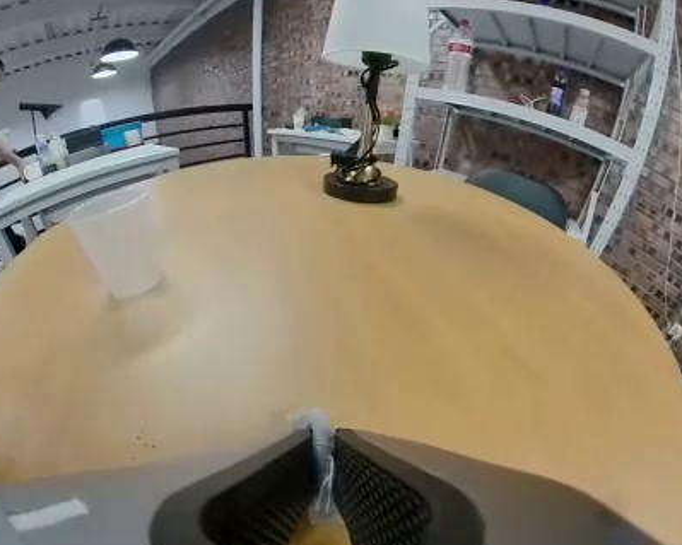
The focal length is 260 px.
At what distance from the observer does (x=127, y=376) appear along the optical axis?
0.124m

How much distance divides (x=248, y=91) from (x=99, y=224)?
3634mm

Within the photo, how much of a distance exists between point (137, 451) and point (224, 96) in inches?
170.16

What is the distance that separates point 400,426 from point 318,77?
2828 millimetres

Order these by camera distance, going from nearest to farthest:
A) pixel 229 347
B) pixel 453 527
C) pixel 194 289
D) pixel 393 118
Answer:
pixel 453 527 → pixel 229 347 → pixel 194 289 → pixel 393 118

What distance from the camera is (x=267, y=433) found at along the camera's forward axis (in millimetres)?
110

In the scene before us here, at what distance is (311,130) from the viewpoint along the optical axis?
1.490 meters

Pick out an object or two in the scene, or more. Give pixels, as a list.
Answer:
- clear plastic cup [123,243]

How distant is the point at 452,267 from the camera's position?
262 mm

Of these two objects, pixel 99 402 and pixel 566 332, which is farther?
pixel 566 332

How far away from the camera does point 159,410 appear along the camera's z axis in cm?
11.1

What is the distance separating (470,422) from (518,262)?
0.247 meters

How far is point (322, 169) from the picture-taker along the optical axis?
0.601 meters

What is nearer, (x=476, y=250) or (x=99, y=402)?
(x=99, y=402)

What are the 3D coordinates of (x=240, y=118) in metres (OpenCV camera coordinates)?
(-1.204, -1.920, 2.869)

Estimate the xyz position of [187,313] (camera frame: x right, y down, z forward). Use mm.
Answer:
(-117, 29, 176)

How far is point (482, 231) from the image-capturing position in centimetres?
36.2

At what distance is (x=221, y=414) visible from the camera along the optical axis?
0.378 feet
